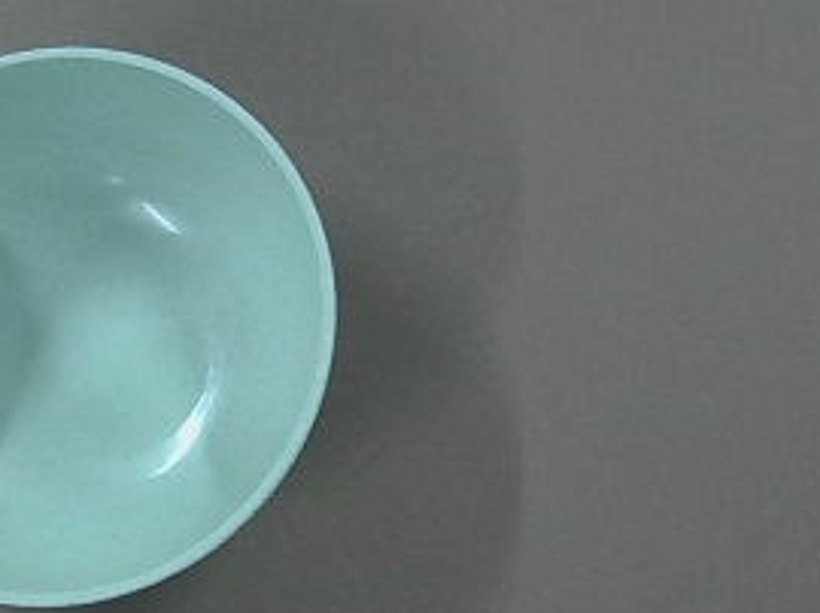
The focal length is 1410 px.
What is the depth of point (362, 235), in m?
0.385
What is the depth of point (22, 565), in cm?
33.7
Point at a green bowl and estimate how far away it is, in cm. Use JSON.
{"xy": [59, 326], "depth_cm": 38.2}
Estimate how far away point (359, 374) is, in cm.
37.9
